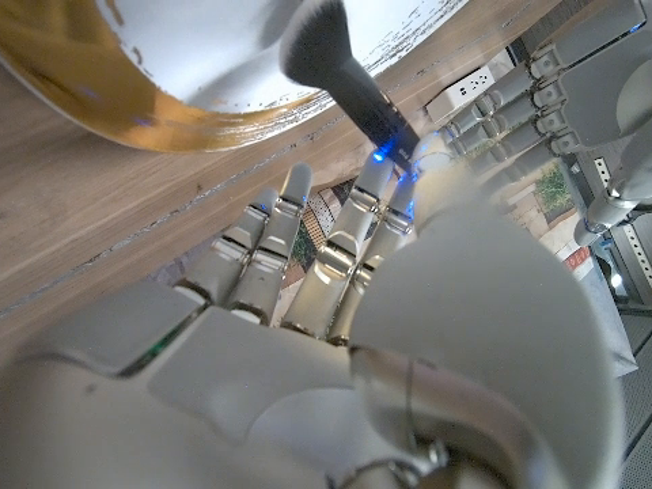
Q: Distance of the plate seen at <192, 68> from the lens?
[1] 12.3 cm
[2] 4.1 cm
[3] 7.1 cm
[4] 2.3 cm
A: 1
Q: Could you check which is nearer to the camera, pixel <643, 76> or pixel <508, 200>?
[1] pixel <508, 200>
[2] pixel <643, 76>
A: 2
Q: Work out how far the plate seen at <192, 68> is from pixel <152, 63>. Use centimeters.
A: 1.7 cm.
Q: Where along the depth axis is pixel <323, 215>, counting from the camera?
[1] 256.0 cm
[2] 60.7 cm
[3] 124.6 cm
A: 2
Q: Range to pixel <152, 63>?
[1] 10.9 cm
[2] 21.1 cm
A: 1
Q: When you look at this picture and think about how far things are from the camera, which would you say is nearer, pixel <633, 385> or pixel <52, 31>?
[1] pixel <633, 385>
[2] pixel <52, 31>
A: 2
